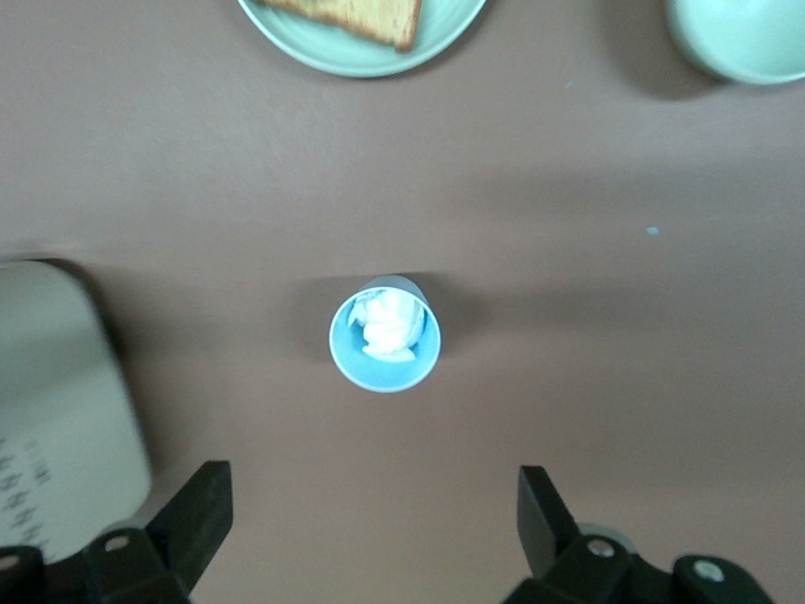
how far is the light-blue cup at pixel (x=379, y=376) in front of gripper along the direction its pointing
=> The gripper's remaining advance to be level with the light-blue cup at pixel (x=379, y=376) is 19.9 centimetres.
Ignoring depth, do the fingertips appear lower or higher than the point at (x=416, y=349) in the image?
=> In the image, the fingertips appear lower than the point at (x=416, y=349).
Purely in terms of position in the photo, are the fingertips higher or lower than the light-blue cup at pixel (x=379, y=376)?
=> In the photo, the fingertips appear lower than the light-blue cup at pixel (x=379, y=376).
